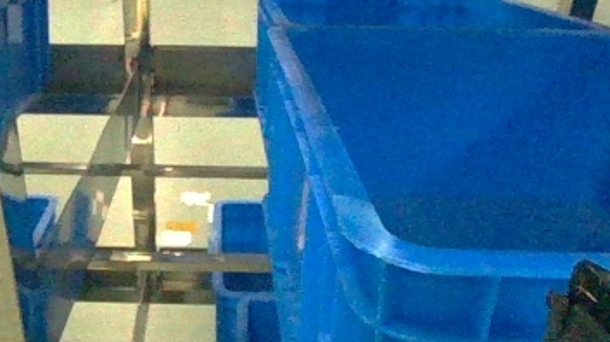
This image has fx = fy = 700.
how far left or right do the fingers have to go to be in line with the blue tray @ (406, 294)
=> My estimate is 55 millimetres right.
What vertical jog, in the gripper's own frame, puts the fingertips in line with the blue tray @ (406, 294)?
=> The gripper should go 86 millimetres down.
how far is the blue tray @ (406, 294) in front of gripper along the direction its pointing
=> Looks like 94 millimetres.
